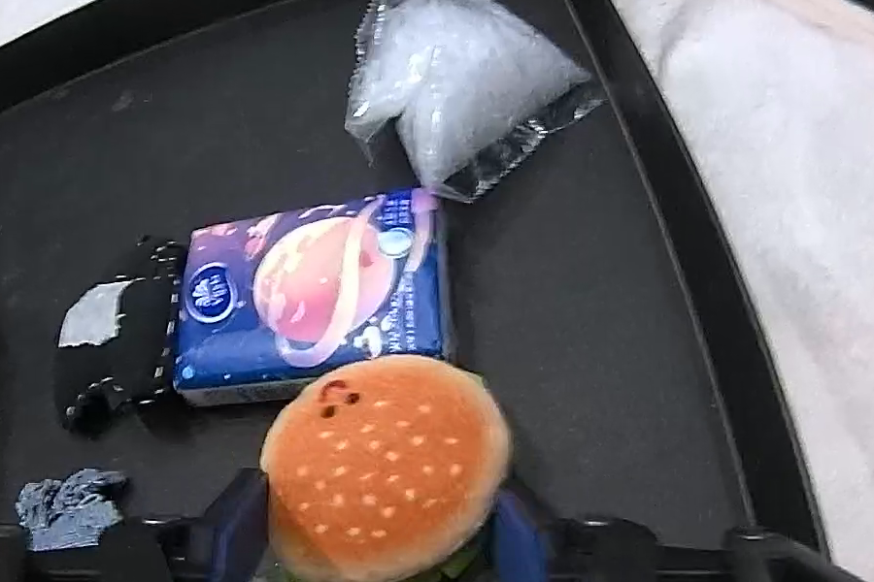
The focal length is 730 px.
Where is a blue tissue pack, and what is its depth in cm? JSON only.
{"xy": [291, 296], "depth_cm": 18.3}
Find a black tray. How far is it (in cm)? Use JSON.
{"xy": [184, 103], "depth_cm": 27.4}
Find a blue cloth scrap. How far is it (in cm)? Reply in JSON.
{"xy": [65, 514], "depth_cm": 17.1}
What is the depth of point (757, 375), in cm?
13.7
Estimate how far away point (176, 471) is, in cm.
19.1
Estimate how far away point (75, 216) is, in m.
0.260
